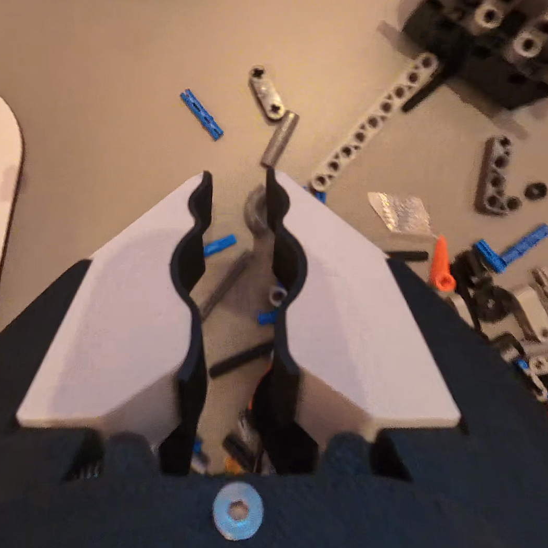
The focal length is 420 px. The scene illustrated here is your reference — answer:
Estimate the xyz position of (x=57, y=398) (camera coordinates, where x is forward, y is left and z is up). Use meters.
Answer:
(0.066, 0.034, -0.019)

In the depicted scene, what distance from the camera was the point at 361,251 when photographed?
0.098 meters

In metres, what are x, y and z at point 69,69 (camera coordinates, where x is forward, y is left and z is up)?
(0.163, 0.088, 0.089)

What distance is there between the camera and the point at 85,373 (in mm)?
70

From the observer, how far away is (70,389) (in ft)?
0.222

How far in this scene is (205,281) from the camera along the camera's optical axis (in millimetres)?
184

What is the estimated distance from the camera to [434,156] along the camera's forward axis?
0.588 ft

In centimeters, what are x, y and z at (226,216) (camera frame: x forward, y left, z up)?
(17.9, 2.1, 2.7)

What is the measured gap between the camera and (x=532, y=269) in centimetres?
19.0

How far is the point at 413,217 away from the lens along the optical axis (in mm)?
183

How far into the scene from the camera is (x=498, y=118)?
177mm

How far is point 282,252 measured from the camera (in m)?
0.105
